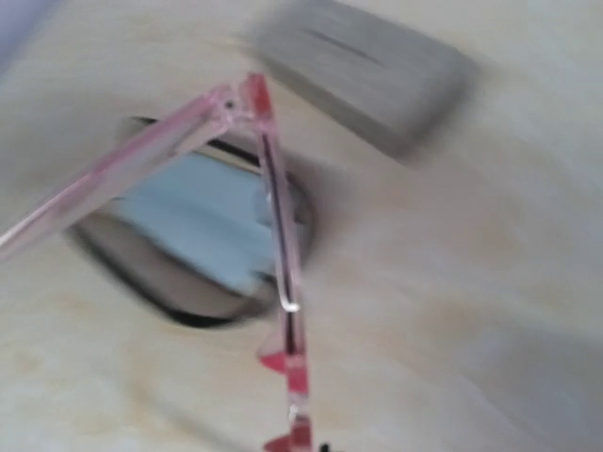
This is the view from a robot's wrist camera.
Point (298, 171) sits 291 millimetres from the camera.
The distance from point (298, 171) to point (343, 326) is 105 millimetres.
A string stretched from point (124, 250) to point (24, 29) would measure 652 millimetres.
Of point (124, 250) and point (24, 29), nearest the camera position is point (124, 250).
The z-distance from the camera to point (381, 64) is 260 millimetres.
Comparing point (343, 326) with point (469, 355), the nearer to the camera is point (469, 355).
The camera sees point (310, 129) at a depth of 305 millimetres.
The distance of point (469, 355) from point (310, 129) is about 173 millimetres.
